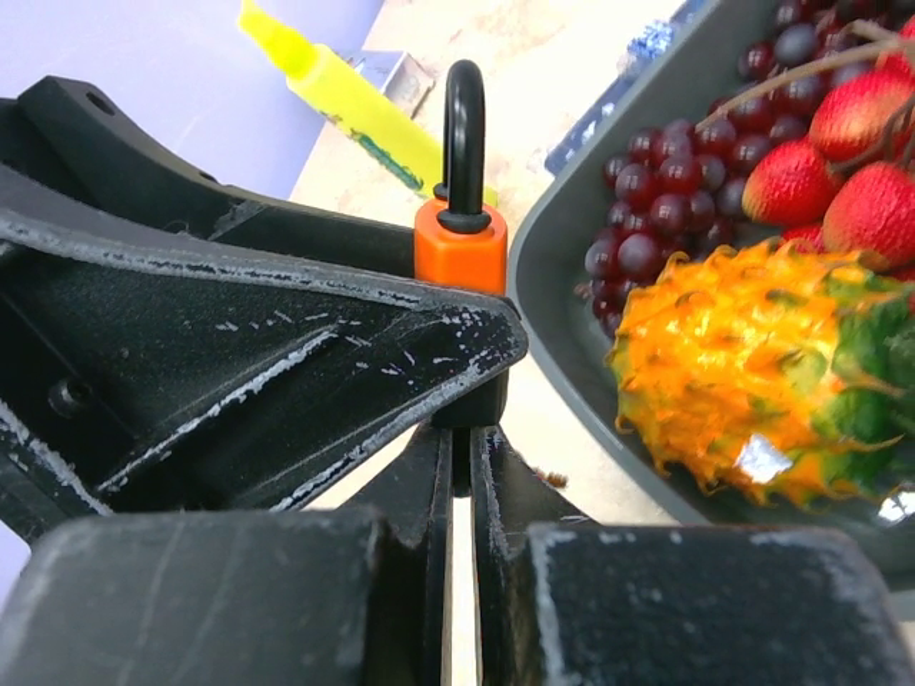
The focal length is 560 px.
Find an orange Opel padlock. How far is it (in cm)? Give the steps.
Location: (462, 235)
Edge pixels: (460, 60), (460, 287)
Size in pixels = 287 - 60 = 227 px
Real size: about 4.2 cm
Depth = focal length * real size / size in pixels = 560 * 4.2 / 227 = 10.4 cm
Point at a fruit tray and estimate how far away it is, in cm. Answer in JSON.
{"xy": [569, 346], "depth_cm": 31.6}
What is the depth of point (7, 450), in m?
0.09
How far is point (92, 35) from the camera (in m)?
0.51
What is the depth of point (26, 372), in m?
0.09
